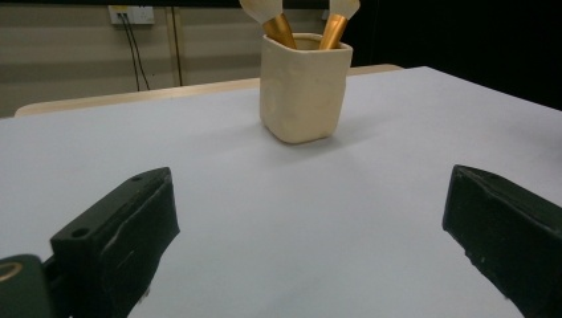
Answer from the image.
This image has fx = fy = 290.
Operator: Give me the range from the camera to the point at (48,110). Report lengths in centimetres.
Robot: 41.0 cm
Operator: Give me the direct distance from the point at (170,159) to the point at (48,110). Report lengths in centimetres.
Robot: 25.6 cm
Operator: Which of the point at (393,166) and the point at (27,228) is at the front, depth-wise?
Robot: The point at (27,228)
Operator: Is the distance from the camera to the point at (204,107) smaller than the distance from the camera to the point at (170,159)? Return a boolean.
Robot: False
